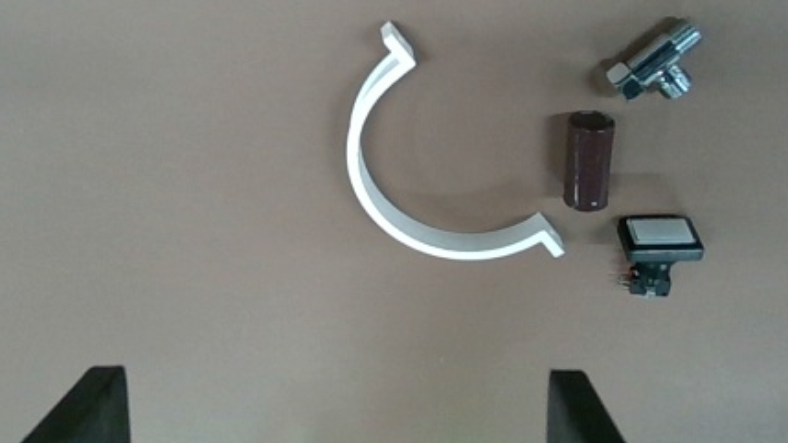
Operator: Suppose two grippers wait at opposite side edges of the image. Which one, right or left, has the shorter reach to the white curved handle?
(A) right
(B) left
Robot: (A)
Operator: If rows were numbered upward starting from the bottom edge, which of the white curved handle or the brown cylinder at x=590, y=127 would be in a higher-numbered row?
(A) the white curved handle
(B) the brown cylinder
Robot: (B)
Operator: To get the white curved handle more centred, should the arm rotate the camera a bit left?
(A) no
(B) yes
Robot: (A)
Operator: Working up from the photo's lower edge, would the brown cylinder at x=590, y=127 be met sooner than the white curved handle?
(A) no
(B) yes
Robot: (A)
